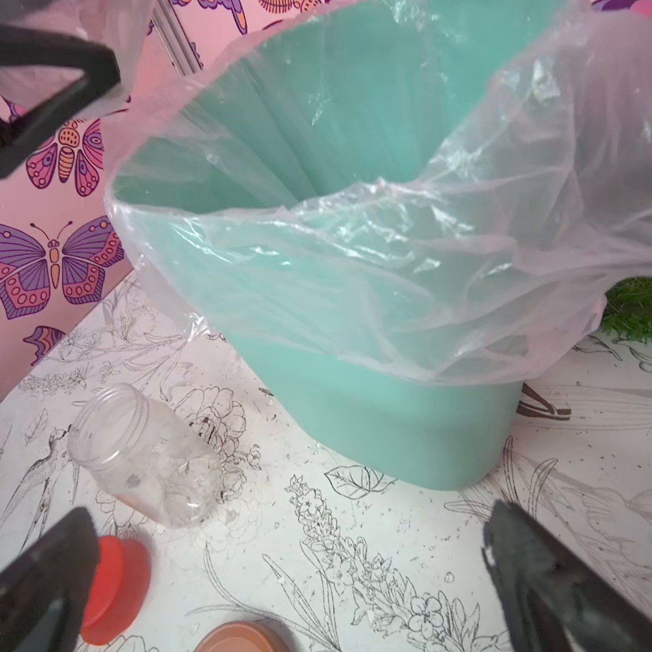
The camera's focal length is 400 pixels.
How far apart sideways are the gripper tips and the red lid @ x=120, y=584, and in what direction?
A) left by 13.9 cm
B) right by 13.9 cm
A)

Estimate the straight-line distance from the gripper tips to the jar @ x=148, y=460.
A) 24.0 cm
B) 13.9 cm
C) 41.3 cm
A)

Compute the depth of the brown lid @ x=243, y=641 in camera coordinates.
A) 38.8 cm
B) 27.3 cm
B)

